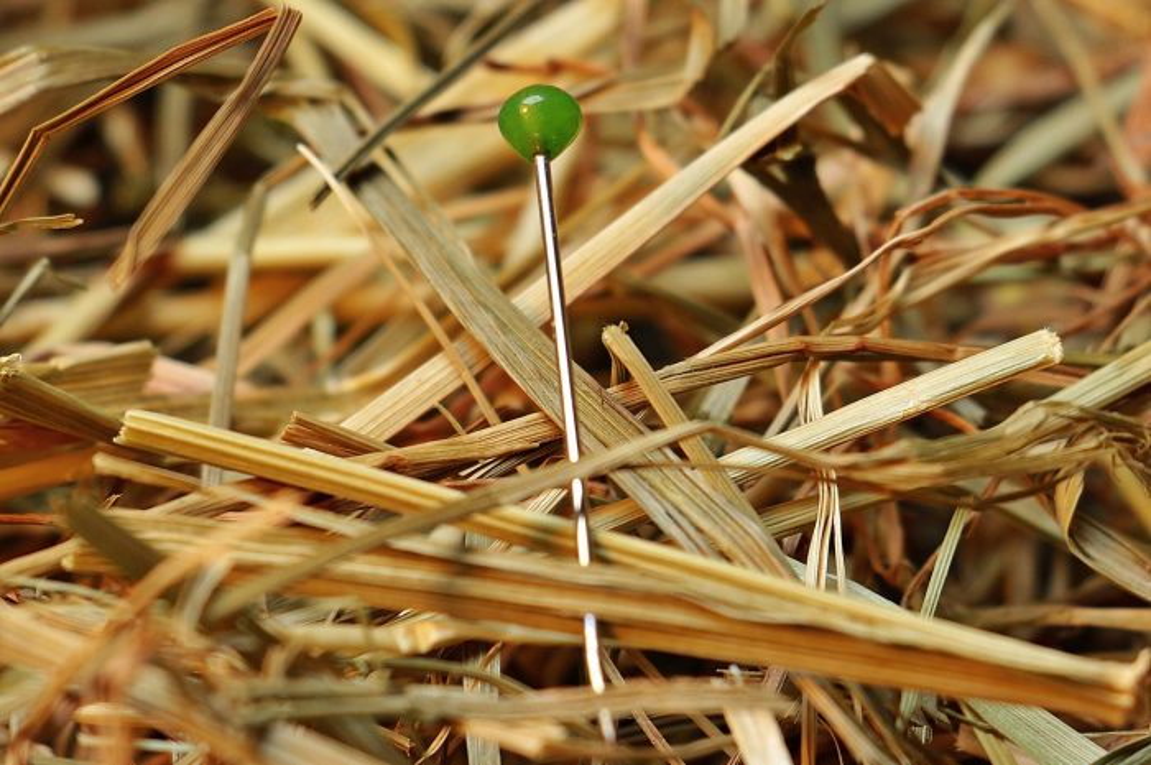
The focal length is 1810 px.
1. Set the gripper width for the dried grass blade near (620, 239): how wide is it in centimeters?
0.2 cm.
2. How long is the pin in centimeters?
3.3 cm.
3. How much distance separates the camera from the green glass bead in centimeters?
9.1 cm.
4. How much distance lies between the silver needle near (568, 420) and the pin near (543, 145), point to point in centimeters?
1.4 cm.
